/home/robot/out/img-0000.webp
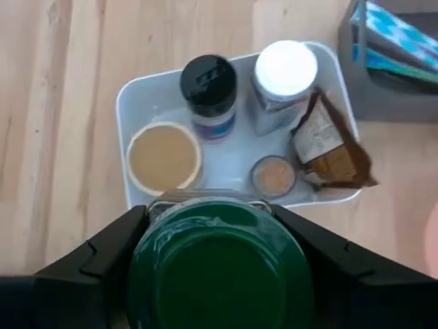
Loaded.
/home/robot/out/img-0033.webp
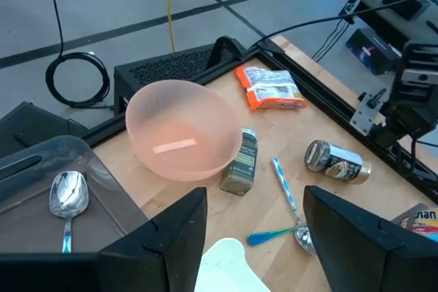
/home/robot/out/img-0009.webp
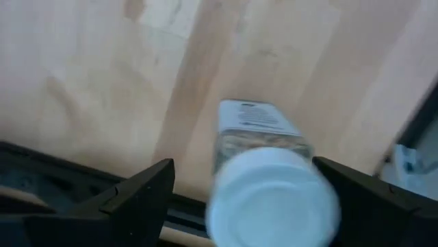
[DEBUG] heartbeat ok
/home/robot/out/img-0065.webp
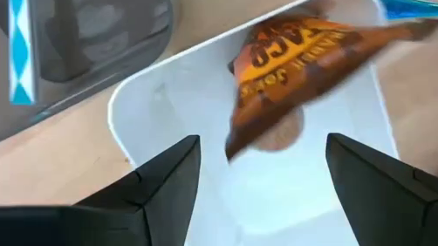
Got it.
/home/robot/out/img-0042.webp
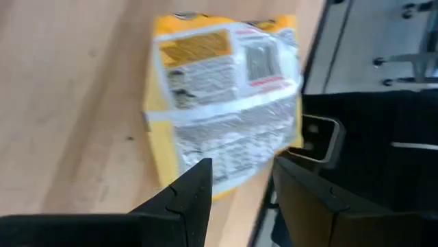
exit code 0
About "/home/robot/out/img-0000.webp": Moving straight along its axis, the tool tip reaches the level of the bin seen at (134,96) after 197 mm.
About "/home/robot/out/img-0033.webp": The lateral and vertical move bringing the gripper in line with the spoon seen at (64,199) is 207 mm left and 107 mm down.
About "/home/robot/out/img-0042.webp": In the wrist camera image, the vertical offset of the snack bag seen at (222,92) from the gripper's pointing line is 30 mm up.
